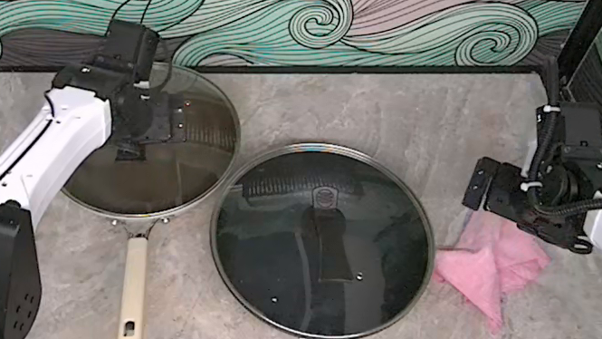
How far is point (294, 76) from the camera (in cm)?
123.4
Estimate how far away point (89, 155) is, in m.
0.670
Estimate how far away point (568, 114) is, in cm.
69.4
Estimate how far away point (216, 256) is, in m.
0.890
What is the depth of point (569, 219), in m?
0.636
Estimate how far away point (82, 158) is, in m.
0.649
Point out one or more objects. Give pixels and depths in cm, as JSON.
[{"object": "glass lid of black pan", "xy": [321, 243], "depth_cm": 106.2}, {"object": "black pan with black handle", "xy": [320, 246], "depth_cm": 106.2}]
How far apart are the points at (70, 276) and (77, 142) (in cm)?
40.7
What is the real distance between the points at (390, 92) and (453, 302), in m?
0.414
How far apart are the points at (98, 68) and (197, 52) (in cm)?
50.5
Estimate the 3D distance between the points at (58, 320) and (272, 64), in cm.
61.7
